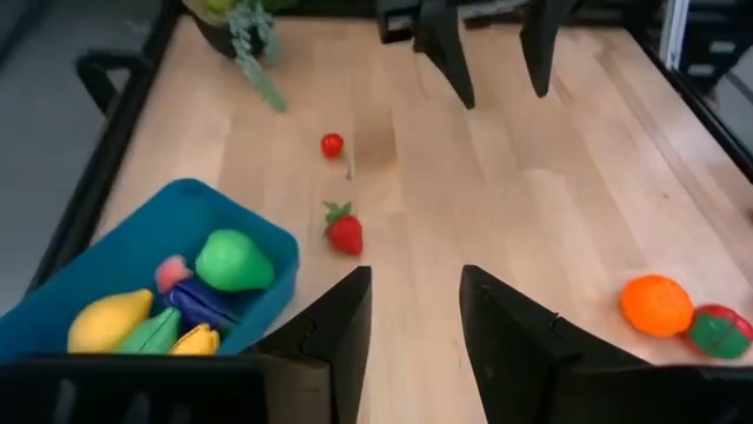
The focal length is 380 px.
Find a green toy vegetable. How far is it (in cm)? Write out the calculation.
Location: (233, 265)
Edge pixels: (223, 290), (251, 239)
Span in pixels = sqrt((251 - 223)^2 + (290 - 239)^2) = 58 px
Physical span ≈ 4.4 cm
Distance from the camera = focal length * physical span / span in pixels = 380 * 4.4 / 58 = 28.8 cm
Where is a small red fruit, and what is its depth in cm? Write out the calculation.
Location: (344, 225)
Edge pixels: (326, 229), (361, 228)
Span in pixels = sqrt((361 - 326)^2 + (229 - 228)^2) = 35 px
Physical span ≈ 3.1 cm
Distance from the camera = focal length * physical span / span in pixels = 380 * 3.1 / 35 = 33.7 cm
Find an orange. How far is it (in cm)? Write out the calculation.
Location: (654, 300)
Edge pixels: (648, 332), (666, 277)
Span in pixels = sqrt((666 - 648)^2 + (332 - 277)^2) = 58 px
Physical span ≈ 4.9 cm
Distance from the camera = focal length * physical span / span in pixels = 380 * 4.9 / 58 = 32.1 cm
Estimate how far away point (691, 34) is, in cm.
64.0
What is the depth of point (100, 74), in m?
0.43
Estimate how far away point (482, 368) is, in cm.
8.4
